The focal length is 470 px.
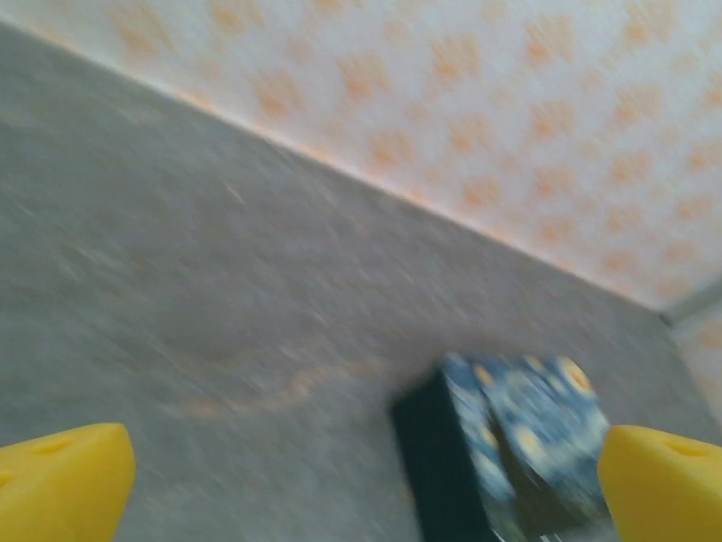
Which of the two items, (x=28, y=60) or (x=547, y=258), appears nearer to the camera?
(x=28, y=60)

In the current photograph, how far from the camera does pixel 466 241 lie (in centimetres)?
59.9

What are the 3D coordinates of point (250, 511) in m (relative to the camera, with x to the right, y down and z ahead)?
(-0.068, 0.147, 0.283)

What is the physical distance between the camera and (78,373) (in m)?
0.28

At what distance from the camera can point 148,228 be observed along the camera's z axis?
1.195ft

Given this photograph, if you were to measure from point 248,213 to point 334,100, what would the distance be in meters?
0.17

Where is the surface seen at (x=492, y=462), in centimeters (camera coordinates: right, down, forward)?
(8.6, 12.5, 30.5)

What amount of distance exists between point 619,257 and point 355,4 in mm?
551

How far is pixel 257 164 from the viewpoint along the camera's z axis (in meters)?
0.48

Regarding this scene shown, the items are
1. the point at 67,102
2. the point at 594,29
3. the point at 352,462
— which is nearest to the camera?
the point at 352,462

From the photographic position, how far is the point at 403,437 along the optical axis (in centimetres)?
36.1

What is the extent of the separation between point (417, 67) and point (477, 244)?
23.5 cm

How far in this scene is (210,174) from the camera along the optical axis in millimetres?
433

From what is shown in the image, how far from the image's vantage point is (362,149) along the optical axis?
55.7 centimetres

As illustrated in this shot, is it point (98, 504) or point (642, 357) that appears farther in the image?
point (642, 357)

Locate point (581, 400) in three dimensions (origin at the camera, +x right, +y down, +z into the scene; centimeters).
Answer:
(18.7, 11.0, 39.6)

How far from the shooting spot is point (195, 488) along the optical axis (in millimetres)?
275

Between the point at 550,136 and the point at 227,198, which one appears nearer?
the point at 227,198

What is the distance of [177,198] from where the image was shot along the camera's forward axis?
0.40 metres

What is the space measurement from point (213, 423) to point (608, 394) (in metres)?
0.48

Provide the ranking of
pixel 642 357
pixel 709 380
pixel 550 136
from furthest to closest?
1. pixel 709 380
2. pixel 642 357
3. pixel 550 136

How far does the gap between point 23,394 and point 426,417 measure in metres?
0.25

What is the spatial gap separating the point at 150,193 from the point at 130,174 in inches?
0.91
